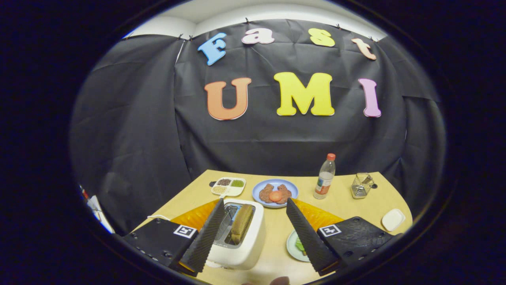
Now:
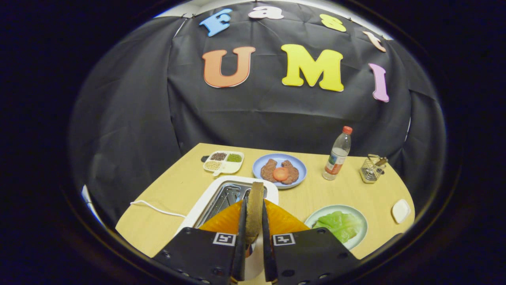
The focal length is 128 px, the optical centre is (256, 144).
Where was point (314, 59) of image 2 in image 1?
[305, 86]
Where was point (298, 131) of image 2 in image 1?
[294, 156]
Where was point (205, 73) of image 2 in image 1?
[209, 105]
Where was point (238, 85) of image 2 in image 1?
[239, 117]
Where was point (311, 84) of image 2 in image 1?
[303, 112]
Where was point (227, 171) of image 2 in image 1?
[231, 194]
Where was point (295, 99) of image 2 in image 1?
[290, 128]
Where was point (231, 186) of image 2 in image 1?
[232, 206]
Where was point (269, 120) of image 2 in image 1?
[267, 148]
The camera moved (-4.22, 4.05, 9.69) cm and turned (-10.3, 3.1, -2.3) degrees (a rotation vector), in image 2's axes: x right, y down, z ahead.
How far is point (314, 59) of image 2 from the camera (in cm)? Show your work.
Same point in image 1: (305, 86)
Lens distortion: too large to triangulate
Depth by eye ≈ 48.7 cm
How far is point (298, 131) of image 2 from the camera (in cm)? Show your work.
Same point in image 1: (294, 156)
Lens distortion: small
With the camera's turn undone = (294, 156) rotated by (10.3, -3.1, 2.3) degrees = (286, 134)
Disparity in x = 286 − 298 = -12 px
Pixels from centre = 286 − 256 = 30 px
Depth = (focal length × move right − pixels from centre × move ahead) ÷ disparity = (128 × (-4.22) − 30 × 9.69) ÷ (-12) = (-540.16 − 290.7) ÷ (-12) = -830.86 ÷ (-12) = 69.2 cm
